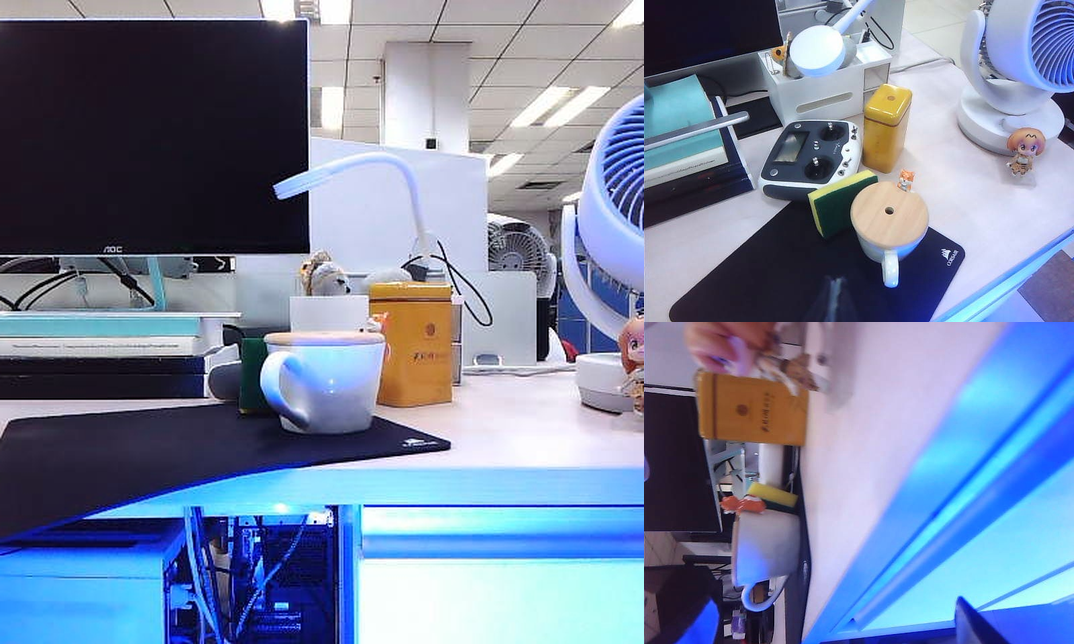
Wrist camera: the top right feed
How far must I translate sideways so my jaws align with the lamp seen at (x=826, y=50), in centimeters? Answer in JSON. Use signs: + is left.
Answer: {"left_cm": 4.0}
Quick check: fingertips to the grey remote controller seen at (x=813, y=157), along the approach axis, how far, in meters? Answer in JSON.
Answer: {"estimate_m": 0.381}
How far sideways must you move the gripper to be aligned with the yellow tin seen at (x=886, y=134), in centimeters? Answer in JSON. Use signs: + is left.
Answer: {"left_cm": -4.0}
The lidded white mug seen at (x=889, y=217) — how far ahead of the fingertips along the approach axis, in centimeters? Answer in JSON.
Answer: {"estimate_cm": 24.9}
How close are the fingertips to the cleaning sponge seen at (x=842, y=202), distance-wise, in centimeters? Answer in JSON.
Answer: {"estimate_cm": 35.1}
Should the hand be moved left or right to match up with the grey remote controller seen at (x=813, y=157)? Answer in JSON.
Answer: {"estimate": "left"}
